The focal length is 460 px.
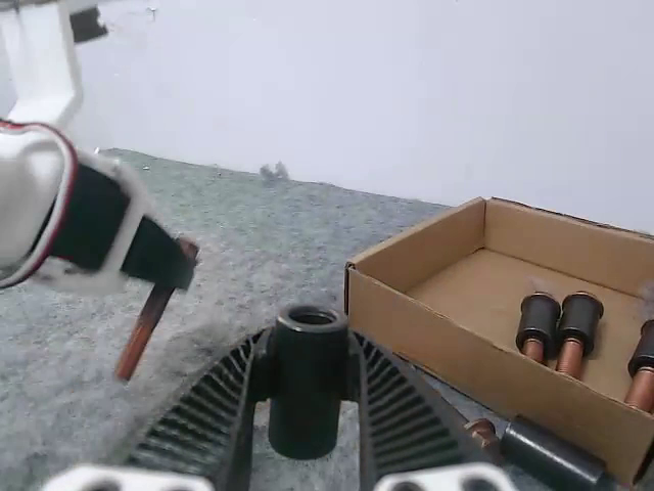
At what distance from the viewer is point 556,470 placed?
0.17m

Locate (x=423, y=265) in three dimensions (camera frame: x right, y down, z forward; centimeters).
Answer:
(5.6, 1.2, 29.8)

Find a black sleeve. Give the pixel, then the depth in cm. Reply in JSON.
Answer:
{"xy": [305, 399], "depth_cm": 11.3}

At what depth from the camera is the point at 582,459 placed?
0.17 m

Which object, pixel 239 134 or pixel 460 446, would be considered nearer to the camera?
pixel 460 446

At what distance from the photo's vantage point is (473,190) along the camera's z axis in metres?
0.43

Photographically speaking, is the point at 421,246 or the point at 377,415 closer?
the point at 377,415

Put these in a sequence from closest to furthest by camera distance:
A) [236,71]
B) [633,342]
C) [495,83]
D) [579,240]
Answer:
[633,342]
[579,240]
[495,83]
[236,71]

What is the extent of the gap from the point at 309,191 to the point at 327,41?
0.14m

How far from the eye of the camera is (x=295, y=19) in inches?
17.67

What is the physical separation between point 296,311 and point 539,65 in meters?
0.34

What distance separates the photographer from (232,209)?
17.28 inches

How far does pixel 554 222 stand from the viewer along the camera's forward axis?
1.007 feet

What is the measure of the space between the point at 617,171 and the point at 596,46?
0.10 metres

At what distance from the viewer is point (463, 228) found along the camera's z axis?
322mm

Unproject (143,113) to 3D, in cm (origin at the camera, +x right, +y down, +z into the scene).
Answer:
(-25.0, -17.2, 59.7)

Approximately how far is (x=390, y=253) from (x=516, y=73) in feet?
0.69

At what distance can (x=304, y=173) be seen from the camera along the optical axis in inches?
20.05
